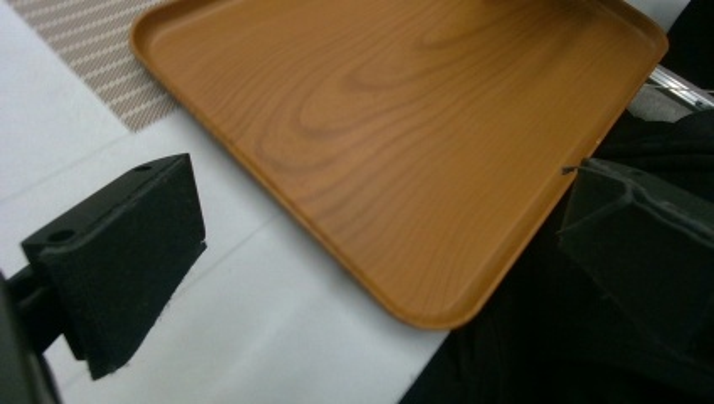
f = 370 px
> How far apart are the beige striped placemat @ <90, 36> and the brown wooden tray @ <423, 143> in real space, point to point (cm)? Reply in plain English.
Somewhere around 22.1 cm.
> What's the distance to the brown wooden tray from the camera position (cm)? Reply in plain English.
23.4 cm, roughly.
